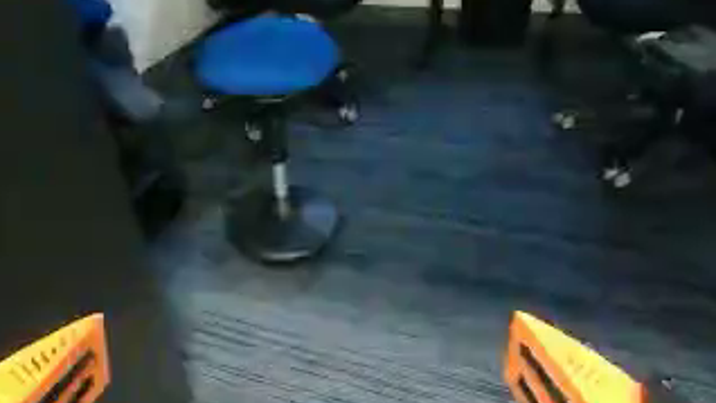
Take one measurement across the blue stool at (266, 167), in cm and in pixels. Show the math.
Real span ≈ 61.2 cm
Opposite edges: (266, 16), (266, 262)
Span in pixels = 262 - 16 = 246 px
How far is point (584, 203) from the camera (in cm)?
157.9
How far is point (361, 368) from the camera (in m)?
1.18
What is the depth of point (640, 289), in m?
1.29
